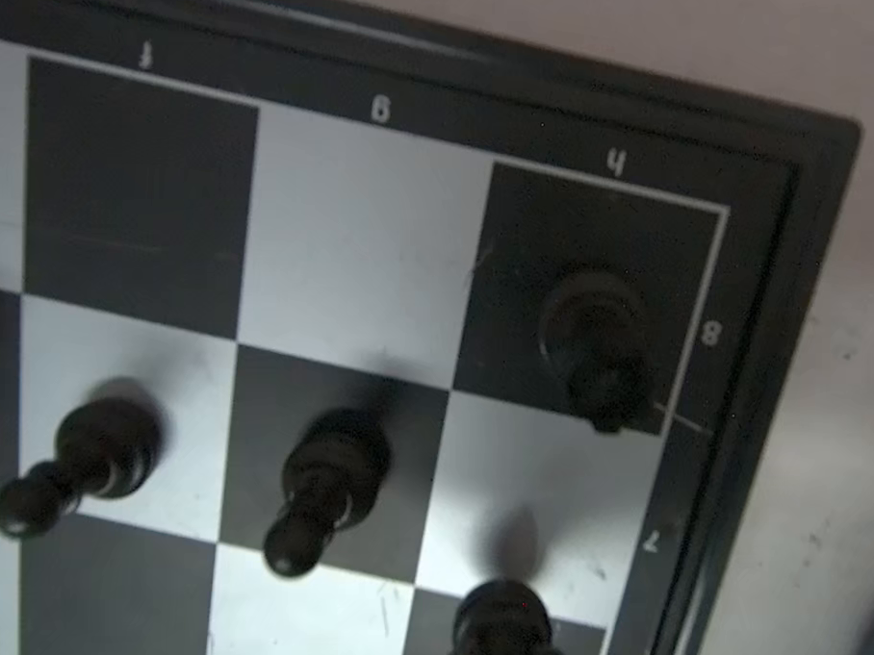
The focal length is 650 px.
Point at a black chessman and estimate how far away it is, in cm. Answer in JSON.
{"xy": [333, 473], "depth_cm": 10.1}
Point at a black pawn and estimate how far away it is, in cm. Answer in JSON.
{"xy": [109, 438], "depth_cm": 10.4}
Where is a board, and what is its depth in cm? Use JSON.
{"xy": [256, 201], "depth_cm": 10.0}
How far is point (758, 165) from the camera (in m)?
0.10
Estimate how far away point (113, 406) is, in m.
0.11
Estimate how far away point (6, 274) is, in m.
0.10
